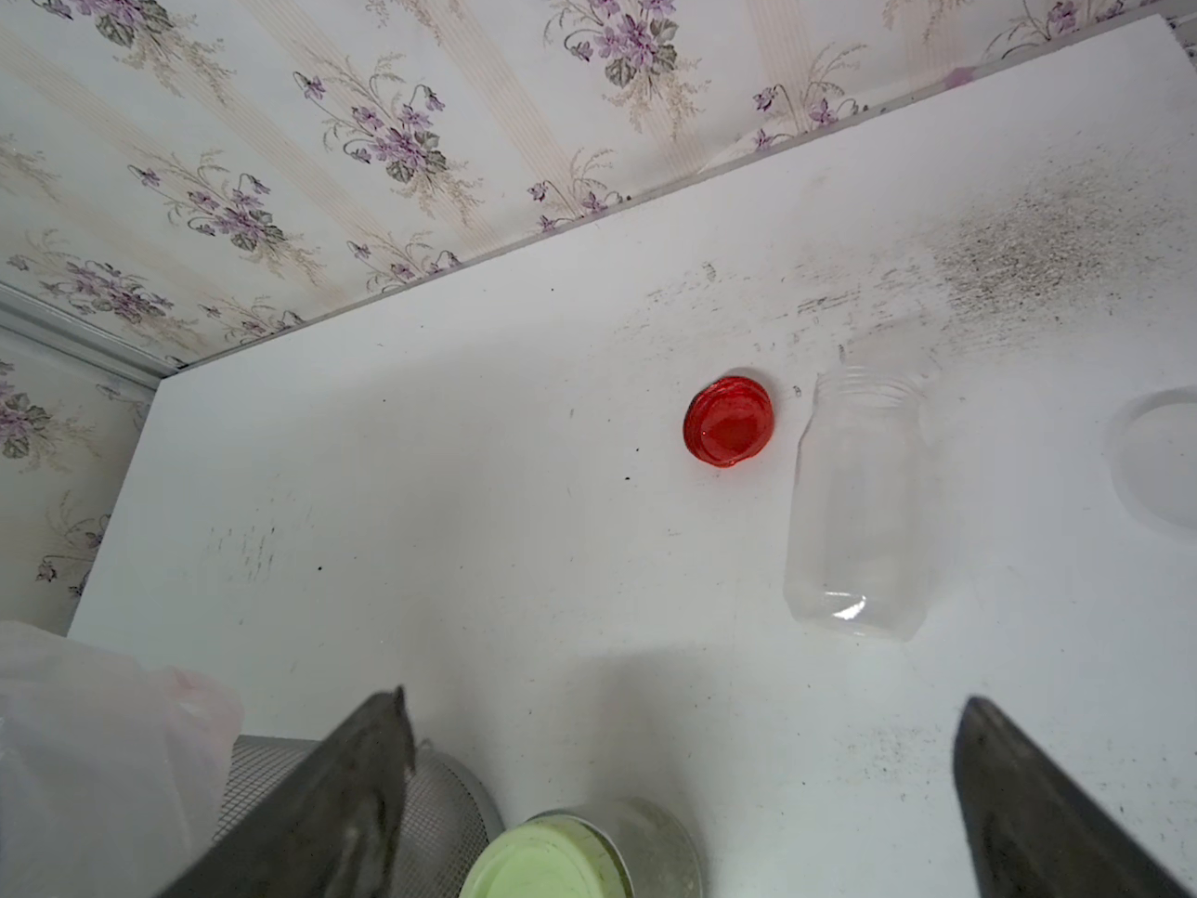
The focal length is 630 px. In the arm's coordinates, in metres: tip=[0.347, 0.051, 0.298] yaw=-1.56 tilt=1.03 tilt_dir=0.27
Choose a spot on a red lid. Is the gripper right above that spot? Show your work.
Red lid: pixel (726, 428)
Where the gripper would land: (897, 746)
Gap right in the image ≈ -0.085 m
Gap up in the image ≈ 0.183 m
Image right, in the arm's axes = (cos(yaw), sin(yaw)) = (cos(-1.56), sin(-1.56)) = (0.011, -1.000)
Image up, in the arm's axes = (-sin(yaw), cos(yaw)) = (1.000, 0.011)
Move = gap right · image right + gap up · image up = -0.085 · (0.011, -1.000) + 0.183 · (1.000, 0.011) = (0.182, 0.087) m
Goal = tip + move = (0.347, 0.051) + (0.182, 0.087) = (0.529, 0.138) m
Distance to move = √(0.182² + 0.087²) = 0.202 m
Lined up (within 0.02 m)? 0.202 ≥ 0.02, so no
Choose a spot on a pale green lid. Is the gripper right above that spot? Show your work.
Pale green lid: pixel (547, 884)
Where the gripper would land: (897, 746)
Gap right in the image ≈ -0.141 m
Gap up in the image ≈ -0.050 m
Image right, in the arm's axes = (cos(yaw), sin(yaw)) = (cos(-1.56), sin(-1.56)) = (0.011, -1.000)
Image up, in the arm's axes = (-sin(yaw), cos(yaw)) = (1.000, 0.011)
Move = gap right · image right + gap up · image up = -0.141 · (0.011, -1.000) + (-0.050) · (1.000, 0.011) = (-0.052, 0.140) m
Goal = tip + move = (0.347, 0.051) + (-0.052, 0.140) = (0.295, 0.191) m
Distance to move = √((-0.052)² + 0.140²) = 0.149 m
Lined up (within 0.02 m)? 0.149 ≥ 0.02, so no
